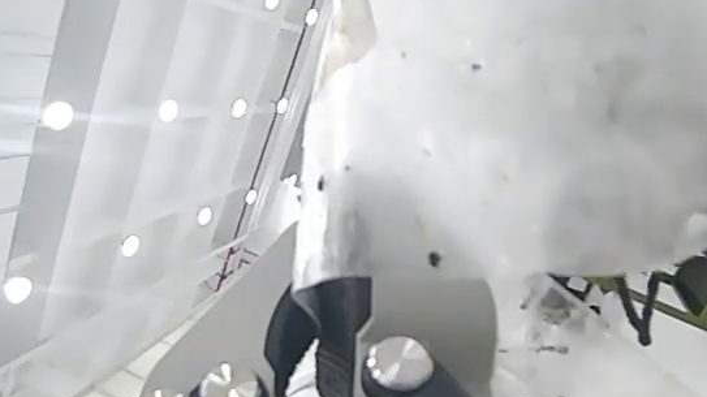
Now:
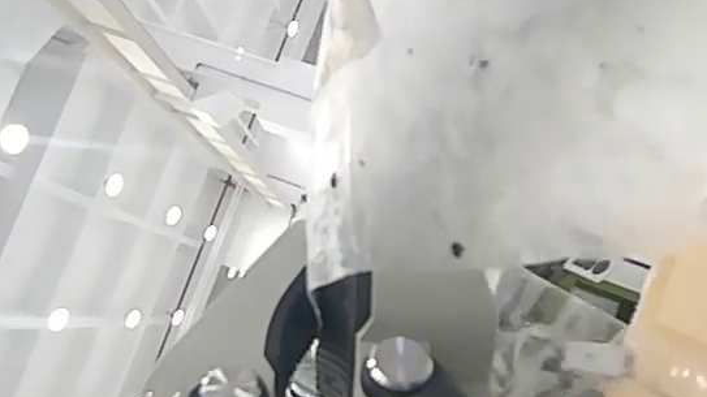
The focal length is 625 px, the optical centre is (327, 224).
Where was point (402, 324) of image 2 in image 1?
moved
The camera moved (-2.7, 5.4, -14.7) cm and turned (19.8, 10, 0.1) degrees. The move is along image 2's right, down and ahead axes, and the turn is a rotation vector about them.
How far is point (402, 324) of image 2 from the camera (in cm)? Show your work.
Match in image 1: it moved, so can't triangulate
Depth by eye ≈ 9.6 cm
